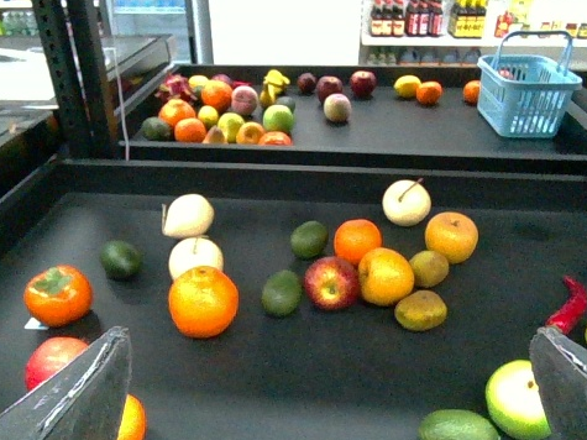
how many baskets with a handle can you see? just one
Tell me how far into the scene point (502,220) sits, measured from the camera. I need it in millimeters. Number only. 998
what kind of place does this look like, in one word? supermarket
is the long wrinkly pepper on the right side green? no, the pepper on the right is red.
